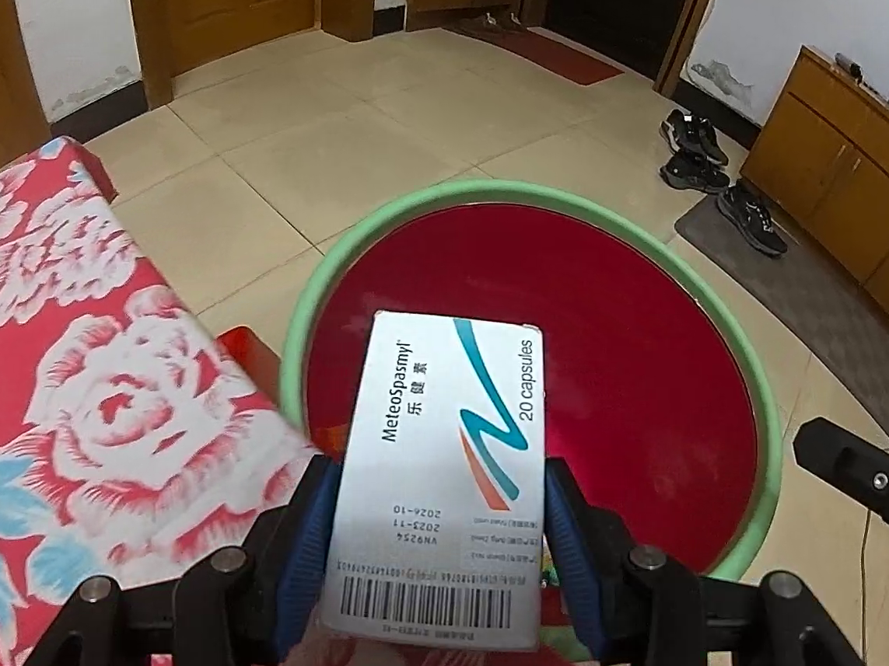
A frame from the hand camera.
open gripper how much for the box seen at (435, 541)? Around 4.8cm
